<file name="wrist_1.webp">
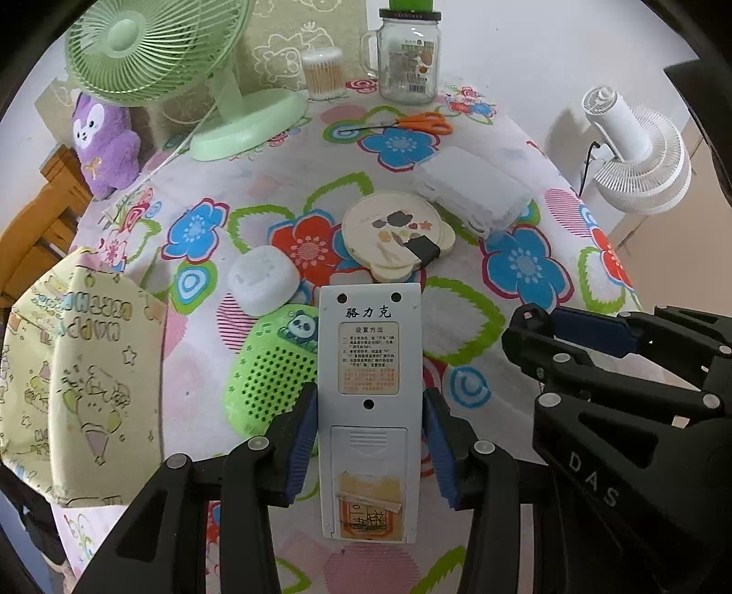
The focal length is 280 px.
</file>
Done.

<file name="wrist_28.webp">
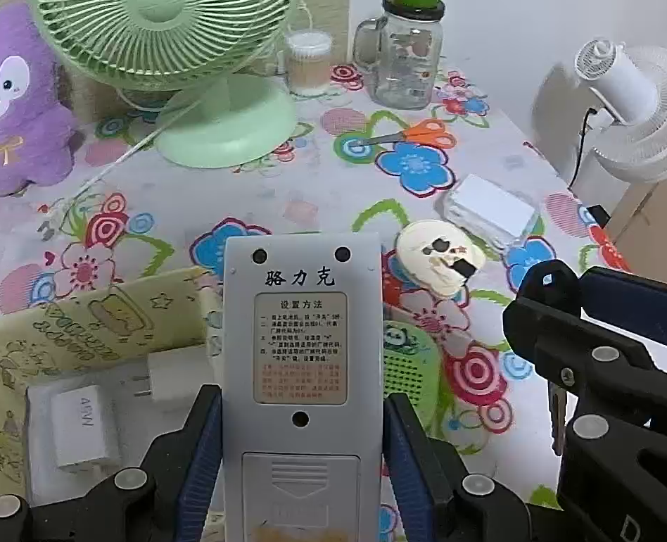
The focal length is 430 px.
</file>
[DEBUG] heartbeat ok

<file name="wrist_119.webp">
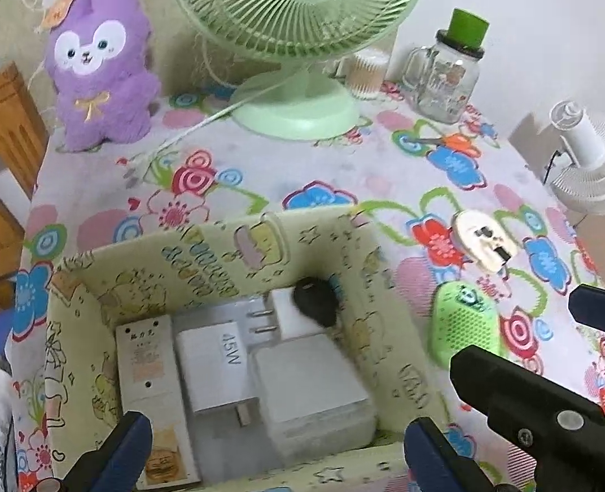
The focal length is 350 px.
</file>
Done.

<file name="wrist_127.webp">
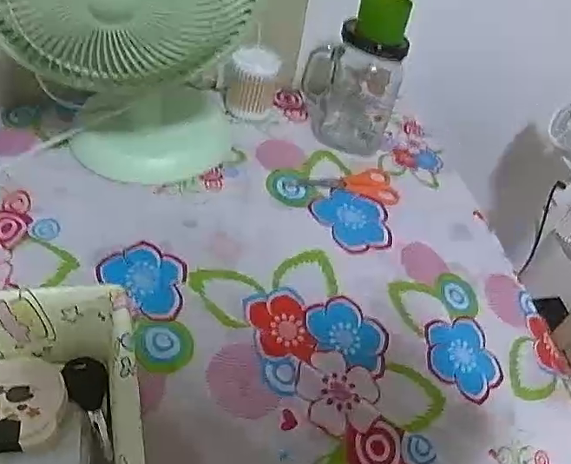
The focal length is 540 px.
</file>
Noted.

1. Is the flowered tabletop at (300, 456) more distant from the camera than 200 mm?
Yes.
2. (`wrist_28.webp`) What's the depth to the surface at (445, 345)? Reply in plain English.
Around 337 mm.
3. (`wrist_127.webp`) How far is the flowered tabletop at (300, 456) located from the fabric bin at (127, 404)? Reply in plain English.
It comes to 151 mm.
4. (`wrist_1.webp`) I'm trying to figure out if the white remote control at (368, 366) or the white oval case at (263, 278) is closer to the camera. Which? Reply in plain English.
The white remote control is closer to the camera.
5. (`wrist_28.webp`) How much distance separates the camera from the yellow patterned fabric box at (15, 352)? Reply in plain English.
The yellow patterned fabric box at (15, 352) sits about 243 mm away.
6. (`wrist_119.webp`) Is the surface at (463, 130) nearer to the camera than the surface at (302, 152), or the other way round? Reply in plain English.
The surface at (302, 152), it seems.
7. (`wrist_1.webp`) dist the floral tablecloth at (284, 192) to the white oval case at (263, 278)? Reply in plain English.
I get 108 mm.
